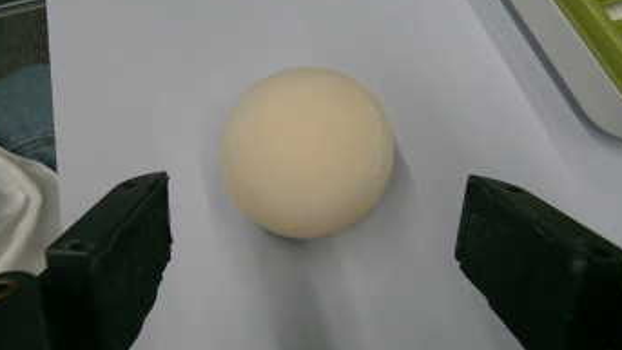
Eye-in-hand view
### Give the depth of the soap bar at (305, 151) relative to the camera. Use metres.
Looks like 0.14m.

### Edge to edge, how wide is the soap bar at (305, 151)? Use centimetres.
Somewhere near 6cm.

